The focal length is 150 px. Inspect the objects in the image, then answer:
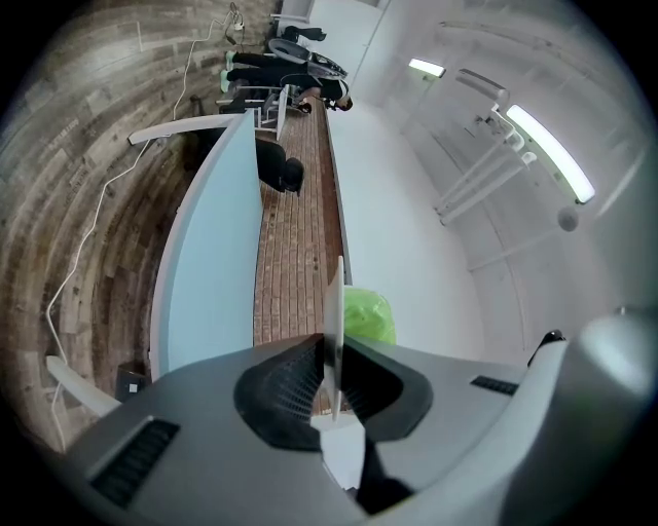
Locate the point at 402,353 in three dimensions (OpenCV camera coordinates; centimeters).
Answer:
(4.1, 5.2, 7.3)

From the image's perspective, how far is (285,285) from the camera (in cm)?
103.8

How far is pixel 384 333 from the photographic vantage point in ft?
0.378

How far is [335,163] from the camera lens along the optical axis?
1471 mm

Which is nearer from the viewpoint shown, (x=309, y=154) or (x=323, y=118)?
(x=309, y=154)

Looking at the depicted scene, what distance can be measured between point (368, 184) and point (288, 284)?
1246 mm

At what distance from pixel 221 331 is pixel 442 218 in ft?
7.430

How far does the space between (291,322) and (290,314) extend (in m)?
0.048

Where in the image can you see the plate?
(334, 320)

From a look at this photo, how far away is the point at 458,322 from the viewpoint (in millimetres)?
1176

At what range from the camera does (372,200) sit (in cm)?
138.9

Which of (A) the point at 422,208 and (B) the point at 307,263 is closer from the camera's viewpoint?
(B) the point at 307,263

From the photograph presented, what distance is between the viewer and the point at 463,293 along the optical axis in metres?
1.326

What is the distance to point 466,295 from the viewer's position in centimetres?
133.1

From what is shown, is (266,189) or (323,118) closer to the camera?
(266,189)

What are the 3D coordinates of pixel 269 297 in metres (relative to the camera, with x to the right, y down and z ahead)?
(-0.386, 0.248, 0.978)

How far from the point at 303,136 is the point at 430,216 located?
1.936 meters

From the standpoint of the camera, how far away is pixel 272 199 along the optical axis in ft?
4.122

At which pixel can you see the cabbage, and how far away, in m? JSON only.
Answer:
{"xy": [369, 315], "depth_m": 0.115}
